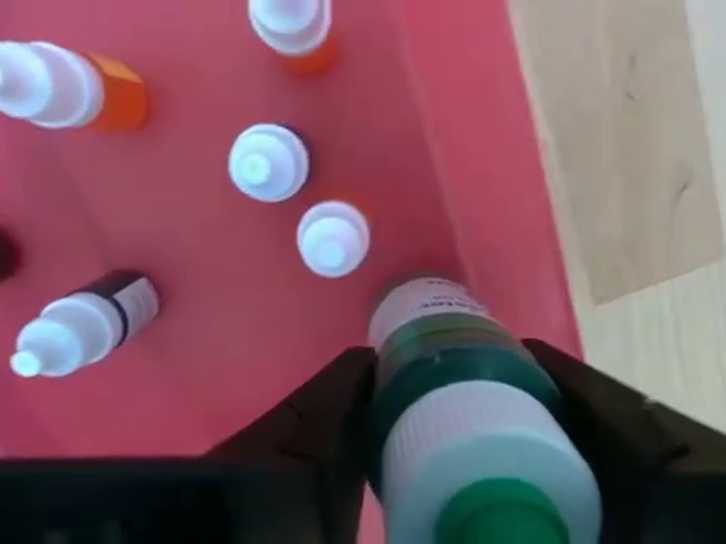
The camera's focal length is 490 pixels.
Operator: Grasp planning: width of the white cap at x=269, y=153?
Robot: 0.7 inches
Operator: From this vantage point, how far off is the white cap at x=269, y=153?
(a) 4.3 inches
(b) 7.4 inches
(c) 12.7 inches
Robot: (a)
